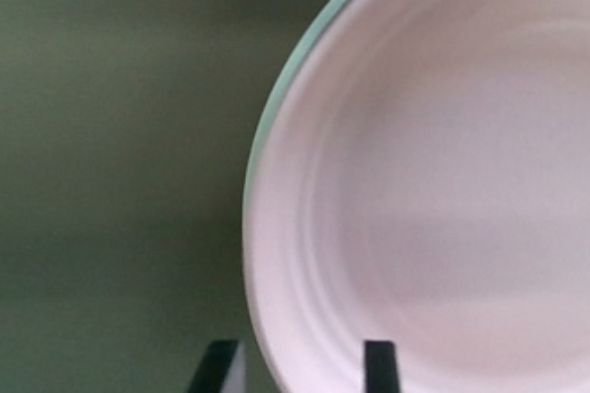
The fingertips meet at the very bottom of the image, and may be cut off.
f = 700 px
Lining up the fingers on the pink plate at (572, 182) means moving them 8.6 centimeters right and 3.5 centimeters up.
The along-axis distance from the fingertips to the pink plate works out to 7.0 centimeters.
